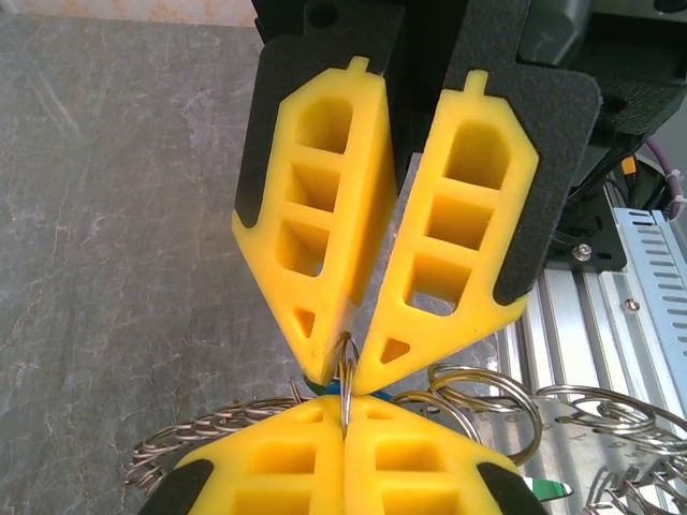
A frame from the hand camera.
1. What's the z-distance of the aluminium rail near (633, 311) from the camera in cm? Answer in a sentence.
The aluminium rail near (633, 311) is at a depth of 30.7 cm.
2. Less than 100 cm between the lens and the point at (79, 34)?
yes
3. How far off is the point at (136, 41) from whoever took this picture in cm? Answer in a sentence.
The photo places the point at (136, 41) at a depth of 54.2 cm.
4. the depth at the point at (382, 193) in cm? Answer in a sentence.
The point at (382, 193) lies at roughly 9.8 cm from the camera.
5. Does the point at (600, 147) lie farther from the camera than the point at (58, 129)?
no
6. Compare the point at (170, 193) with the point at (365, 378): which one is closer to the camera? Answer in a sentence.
Looking at the point at (170, 193) and the point at (365, 378), the camera sits closer to the point at (365, 378).
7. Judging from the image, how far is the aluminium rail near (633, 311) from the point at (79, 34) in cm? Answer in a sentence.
distance from the aluminium rail near (633, 311) to the point at (79, 34) is roughly 69.5 cm
